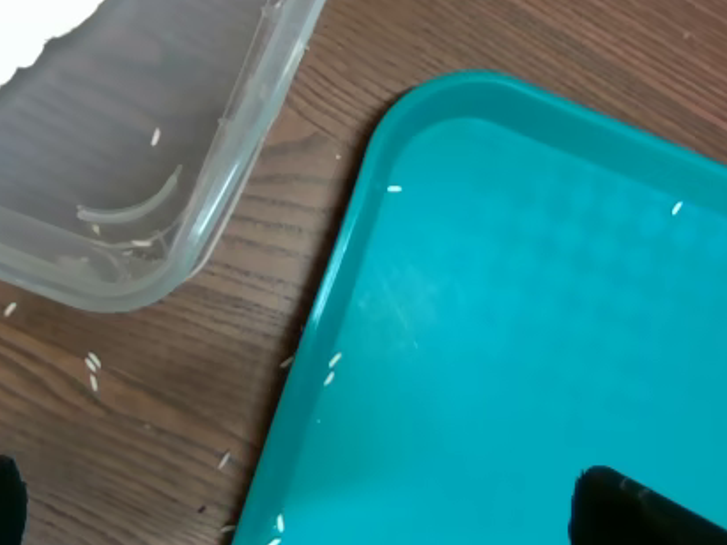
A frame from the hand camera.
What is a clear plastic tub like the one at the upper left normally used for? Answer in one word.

Storage

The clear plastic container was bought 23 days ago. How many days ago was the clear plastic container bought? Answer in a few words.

23 days ago

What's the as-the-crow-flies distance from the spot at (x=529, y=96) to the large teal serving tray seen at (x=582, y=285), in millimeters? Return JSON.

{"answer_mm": 84}

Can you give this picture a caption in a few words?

Scattered white grains around a tray and container

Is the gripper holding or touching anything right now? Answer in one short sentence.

No, the gripper doesn't appear to be holding anything.

